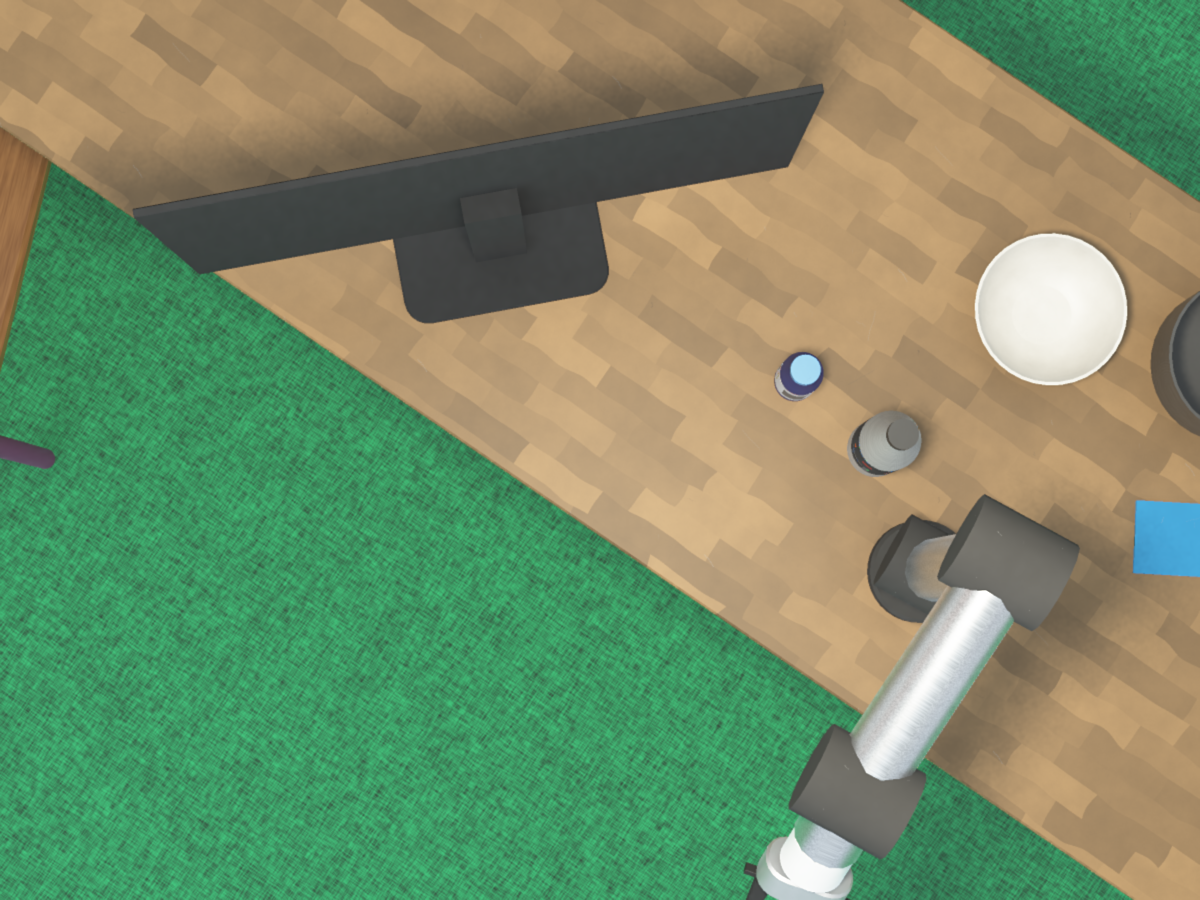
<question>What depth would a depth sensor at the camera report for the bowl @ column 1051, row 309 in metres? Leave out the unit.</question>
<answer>2.66</answer>
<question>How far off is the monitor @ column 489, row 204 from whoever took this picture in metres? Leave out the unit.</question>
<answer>2.38</answer>
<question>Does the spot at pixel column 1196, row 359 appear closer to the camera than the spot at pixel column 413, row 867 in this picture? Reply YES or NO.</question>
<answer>YES</answer>
